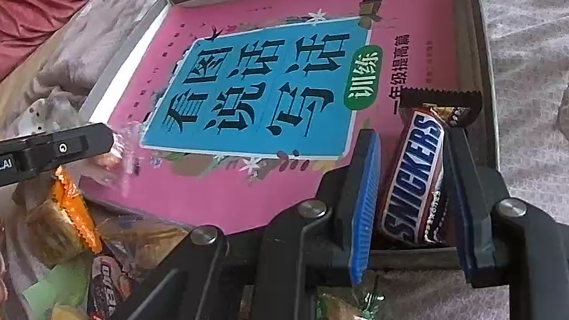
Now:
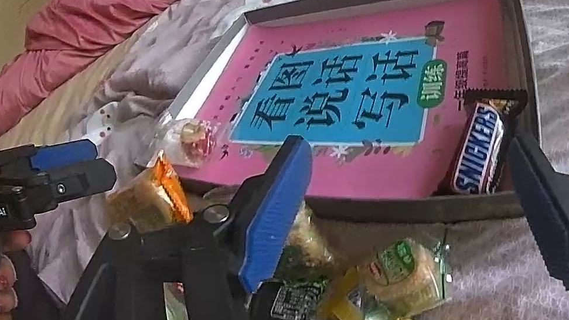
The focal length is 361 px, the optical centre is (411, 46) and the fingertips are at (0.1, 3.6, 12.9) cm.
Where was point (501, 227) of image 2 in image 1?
[447, 280]
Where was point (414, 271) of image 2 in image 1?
out of view
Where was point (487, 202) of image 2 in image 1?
[425, 258]
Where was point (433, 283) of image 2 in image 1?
out of view
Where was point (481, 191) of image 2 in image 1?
[418, 238]
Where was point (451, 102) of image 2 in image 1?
[385, 103]
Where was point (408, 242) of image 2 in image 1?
[325, 300]
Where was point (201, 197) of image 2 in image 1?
[116, 218]
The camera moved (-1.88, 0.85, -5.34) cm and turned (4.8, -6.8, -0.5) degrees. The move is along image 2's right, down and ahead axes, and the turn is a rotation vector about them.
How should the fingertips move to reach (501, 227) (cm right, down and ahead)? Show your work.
In image 1: (447, 280)
Lens distortion: too large to triangulate
Depth by eye ≈ 15.9 cm
Right of the camera ≈ 4.5 cm
Down from the camera ≈ 9.0 cm
Offset = (right, down, depth) − fingertips = (4.5, 9.0, 15.9) − (0.1, 3.6, 12.9) = (4.4, 5.4, 3.0) cm
Between the fingers? no
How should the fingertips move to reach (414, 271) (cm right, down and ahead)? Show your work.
In image 1: out of view, so can't triangulate
Depth by eye ≈ 14.1 cm
Right of the camera ≈ 0.1 cm
Down from the camera ≈ 10.2 cm
Offset = (right, down, depth) − fingertips = (0.1, 10.2, 14.1) − (0.1, 3.6, 12.9) = (0.0, 6.6, 1.2) cm
Between the fingers? no
